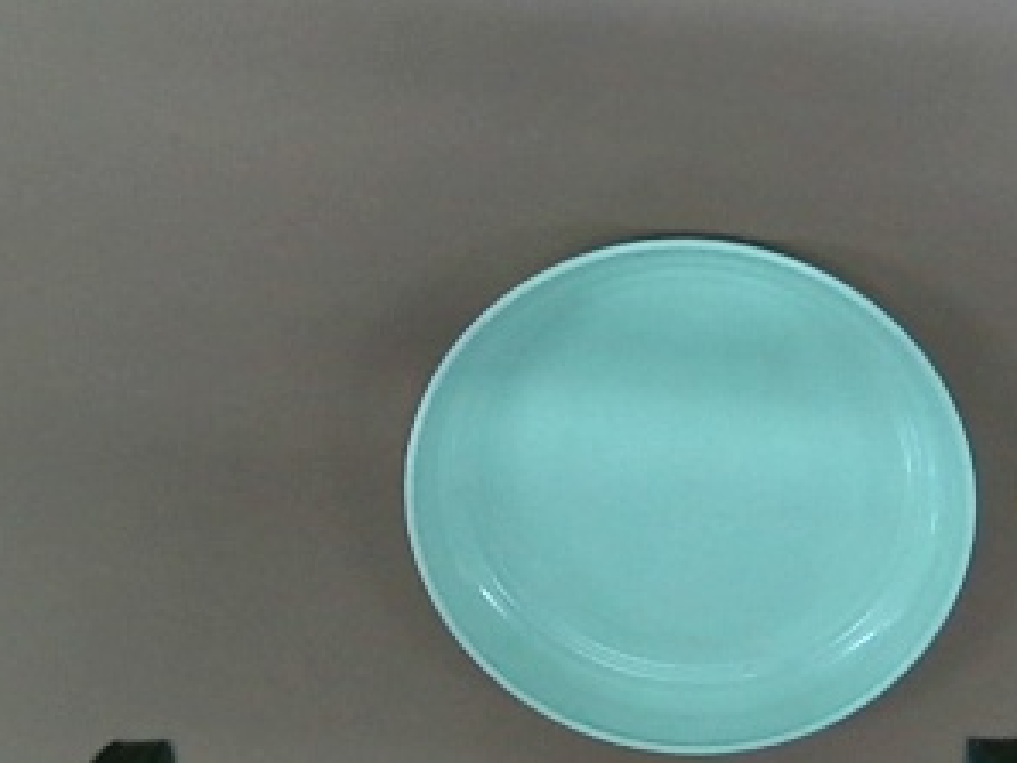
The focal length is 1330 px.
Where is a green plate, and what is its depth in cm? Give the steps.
Pixel: (689, 473)
Opposite edges: (409, 496), (974, 496)
Apparent size = 974 - 409 = 565 px
Physical size ≈ 19.5 cm
Depth = focal length * physical size / apparent size = 1330 * 19.5 / 565 = 45.9 cm
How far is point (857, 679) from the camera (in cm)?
48.0
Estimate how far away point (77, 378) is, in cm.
48.5
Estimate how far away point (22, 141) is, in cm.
46.0
